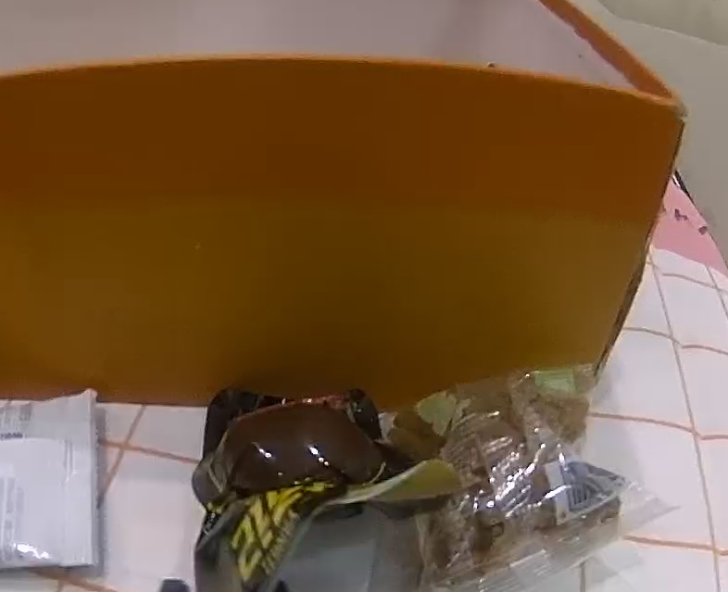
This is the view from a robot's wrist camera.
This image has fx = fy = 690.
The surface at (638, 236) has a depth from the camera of 18.3 cm.
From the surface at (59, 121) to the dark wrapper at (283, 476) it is 9.9 cm.
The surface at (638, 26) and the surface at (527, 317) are 72.4 cm apart.
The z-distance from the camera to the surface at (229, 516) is 13.6 cm.
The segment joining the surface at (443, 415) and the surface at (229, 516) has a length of 7.7 cm.
